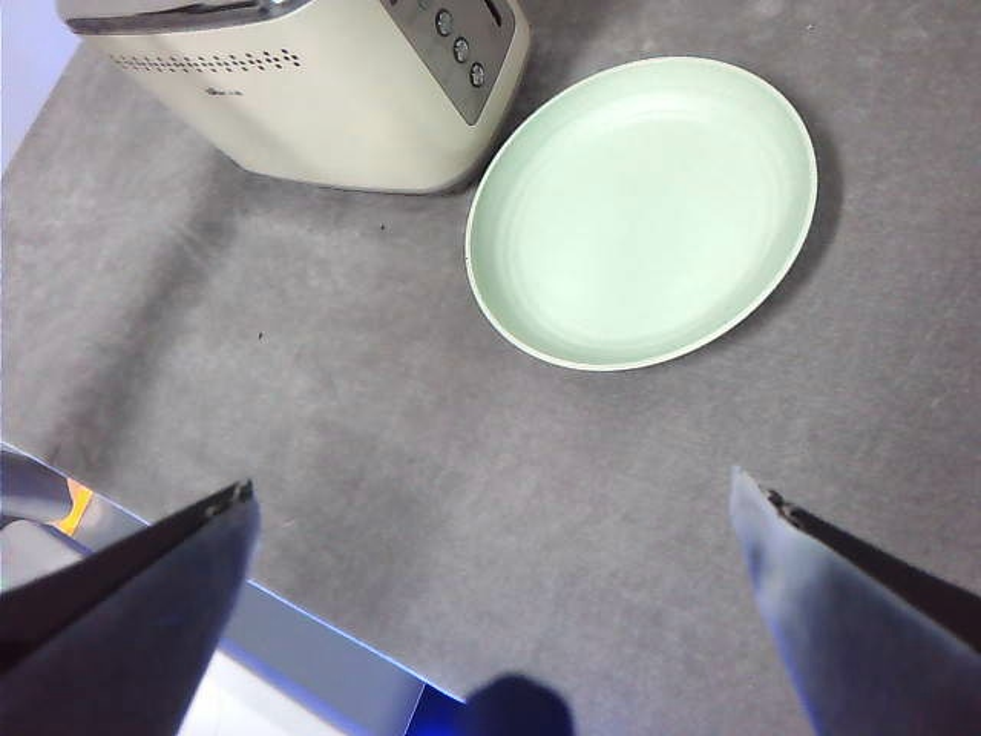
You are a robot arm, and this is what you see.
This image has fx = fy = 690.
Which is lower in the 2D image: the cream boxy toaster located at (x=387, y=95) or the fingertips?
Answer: the fingertips
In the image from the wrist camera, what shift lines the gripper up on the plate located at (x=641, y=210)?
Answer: right by 79 mm / up by 13 mm
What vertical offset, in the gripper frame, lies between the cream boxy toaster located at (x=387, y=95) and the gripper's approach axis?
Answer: up by 73 mm
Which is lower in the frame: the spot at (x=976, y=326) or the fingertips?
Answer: the fingertips
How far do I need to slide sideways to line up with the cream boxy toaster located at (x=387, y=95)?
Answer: left by 63 mm
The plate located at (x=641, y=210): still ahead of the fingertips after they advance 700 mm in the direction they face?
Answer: no
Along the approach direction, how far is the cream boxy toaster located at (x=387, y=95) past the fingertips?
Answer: about 298 mm
